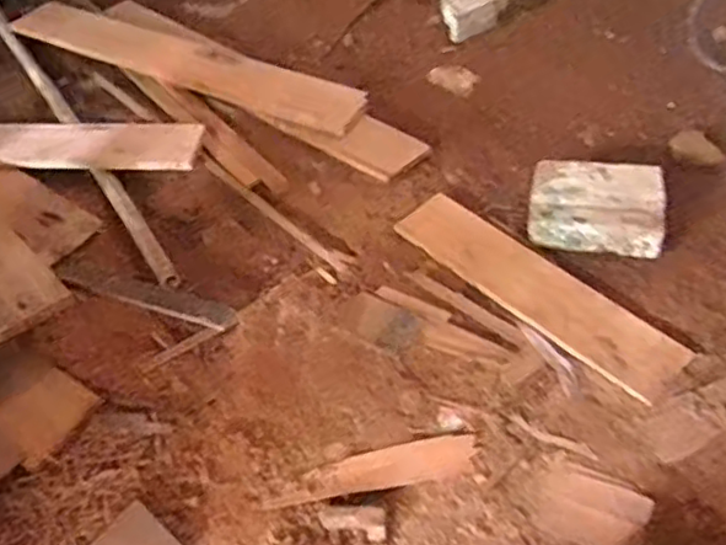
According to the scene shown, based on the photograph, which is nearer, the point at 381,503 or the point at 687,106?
the point at 381,503

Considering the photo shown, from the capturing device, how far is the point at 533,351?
0.967 meters

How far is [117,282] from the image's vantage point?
3.367 feet

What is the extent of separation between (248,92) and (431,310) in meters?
0.532

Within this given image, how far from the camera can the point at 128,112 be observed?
1.294m

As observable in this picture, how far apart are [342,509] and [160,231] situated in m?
0.500

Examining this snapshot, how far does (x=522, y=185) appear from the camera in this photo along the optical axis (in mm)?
1209

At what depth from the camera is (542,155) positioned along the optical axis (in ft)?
3.954

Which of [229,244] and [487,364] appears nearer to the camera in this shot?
[487,364]

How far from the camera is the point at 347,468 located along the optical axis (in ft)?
2.893

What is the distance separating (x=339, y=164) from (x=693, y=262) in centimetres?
52.9

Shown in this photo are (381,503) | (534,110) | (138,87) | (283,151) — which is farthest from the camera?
(534,110)

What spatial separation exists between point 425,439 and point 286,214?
420 millimetres

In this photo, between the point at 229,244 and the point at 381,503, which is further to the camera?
the point at 229,244

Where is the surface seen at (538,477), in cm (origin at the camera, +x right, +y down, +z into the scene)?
(19.6, 22.9, 87.3)

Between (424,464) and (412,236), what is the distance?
1.126 ft

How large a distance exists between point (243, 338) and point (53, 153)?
498mm

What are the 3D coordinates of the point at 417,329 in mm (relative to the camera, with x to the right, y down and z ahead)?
(70, 73, 1000)

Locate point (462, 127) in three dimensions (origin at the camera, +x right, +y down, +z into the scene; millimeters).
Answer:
(162, -238, 1229)

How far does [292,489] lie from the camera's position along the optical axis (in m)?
0.862

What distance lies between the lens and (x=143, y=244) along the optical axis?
107.0 cm

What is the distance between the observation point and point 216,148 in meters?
1.213

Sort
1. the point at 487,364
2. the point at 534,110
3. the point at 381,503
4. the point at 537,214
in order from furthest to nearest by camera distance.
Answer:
the point at 534,110 > the point at 537,214 > the point at 487,364 > the point at 381,503
